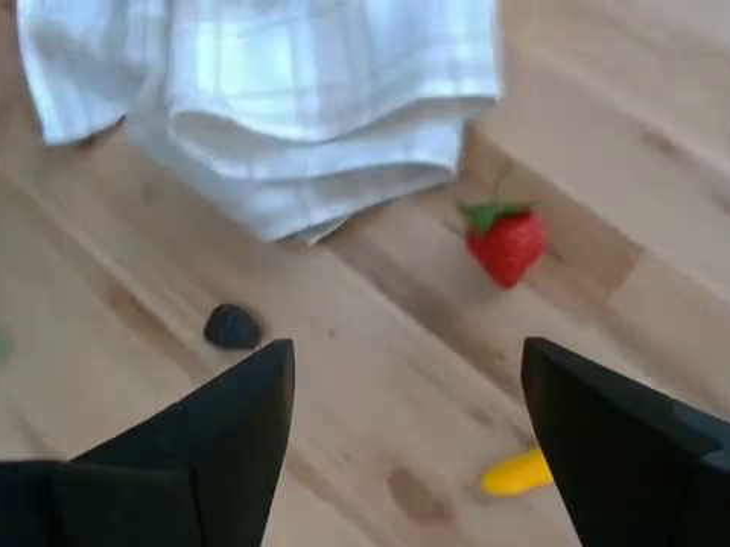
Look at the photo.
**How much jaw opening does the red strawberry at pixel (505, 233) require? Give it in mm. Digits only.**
31

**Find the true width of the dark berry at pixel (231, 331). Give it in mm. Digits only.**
25

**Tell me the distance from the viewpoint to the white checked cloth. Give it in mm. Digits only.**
226

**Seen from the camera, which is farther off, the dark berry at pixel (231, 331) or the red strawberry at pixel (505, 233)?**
dark berry

